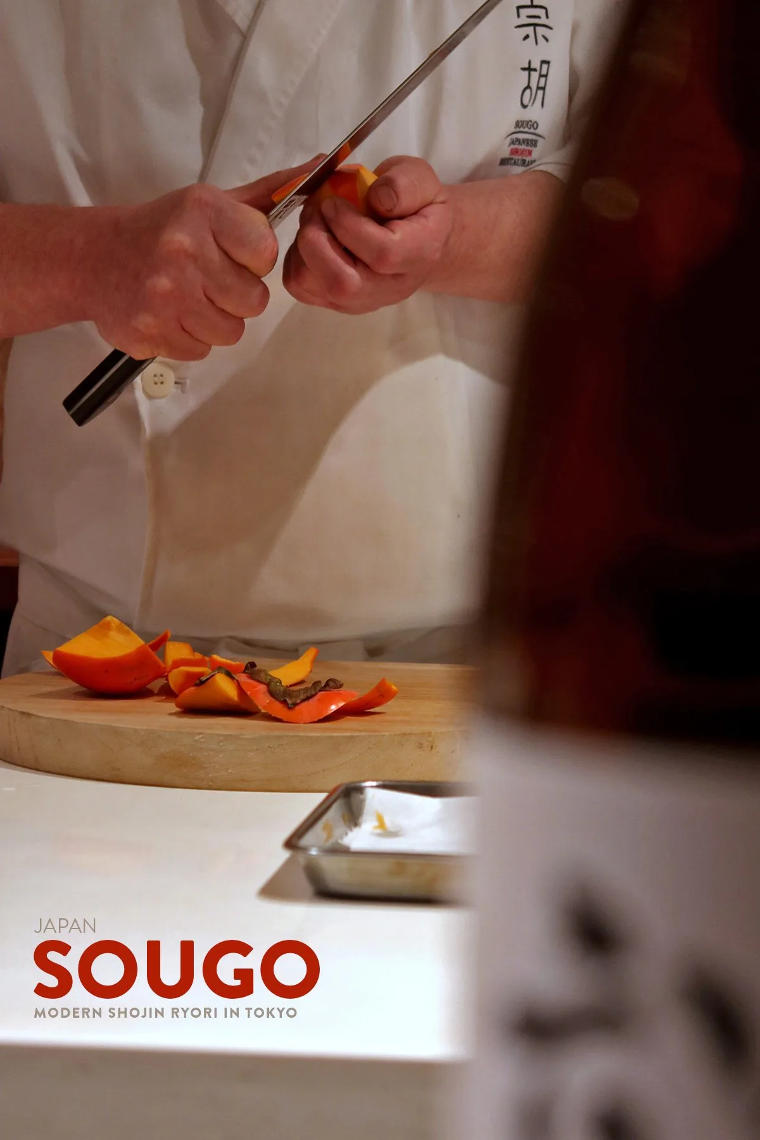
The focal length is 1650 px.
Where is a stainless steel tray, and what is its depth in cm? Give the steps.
Pixel: (375, 864)
Endpoints: (291, 835), (466, 871)
Size in pixels = sqrt((466 - 291)^2 + (871 - 835)^2) = 179 px
True size: about 11.0 cm
Distance = focal length * true size / size in pixels = 1650 * 11.0 / 179 = 101.4 cm
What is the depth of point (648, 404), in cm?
68.8
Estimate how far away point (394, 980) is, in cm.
94.9
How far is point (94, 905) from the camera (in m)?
1.035
